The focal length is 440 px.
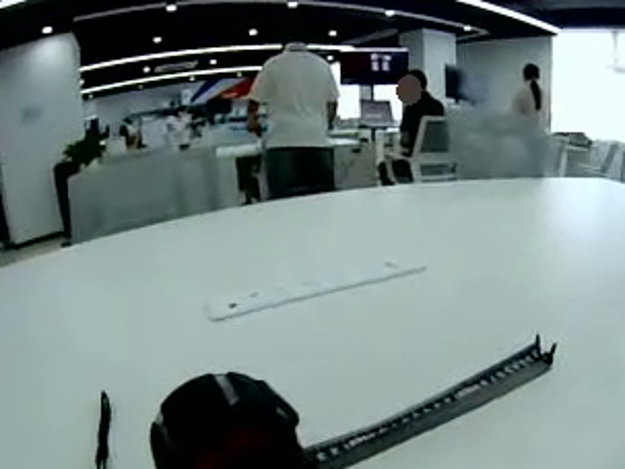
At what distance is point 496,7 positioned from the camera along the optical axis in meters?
5.103

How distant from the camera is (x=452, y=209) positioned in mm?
959

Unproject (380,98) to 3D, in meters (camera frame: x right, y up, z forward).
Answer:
(0.716, 1.563, 4.758)

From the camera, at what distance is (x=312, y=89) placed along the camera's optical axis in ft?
10.513

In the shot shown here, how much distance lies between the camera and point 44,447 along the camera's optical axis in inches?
11.27

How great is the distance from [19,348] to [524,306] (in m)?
0.634

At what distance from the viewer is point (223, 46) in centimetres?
649.0

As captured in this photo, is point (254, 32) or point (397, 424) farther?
point (254, 32)

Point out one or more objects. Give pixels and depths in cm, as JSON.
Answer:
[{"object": "tape measure", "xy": [229, 449], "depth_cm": 20.4}]

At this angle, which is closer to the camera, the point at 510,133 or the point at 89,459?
the point at 89,459

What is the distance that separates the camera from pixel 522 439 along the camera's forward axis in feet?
0.851

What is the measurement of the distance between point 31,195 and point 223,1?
10.740 ft

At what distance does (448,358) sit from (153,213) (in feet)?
3.286

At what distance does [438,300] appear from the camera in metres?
0.497

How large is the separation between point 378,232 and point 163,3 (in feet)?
17.241

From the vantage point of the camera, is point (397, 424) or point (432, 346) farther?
point (432, 346)

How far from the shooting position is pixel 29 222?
4594 millimetres

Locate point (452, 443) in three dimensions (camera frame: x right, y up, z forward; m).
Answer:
(0.096, -0.144, 0.267)
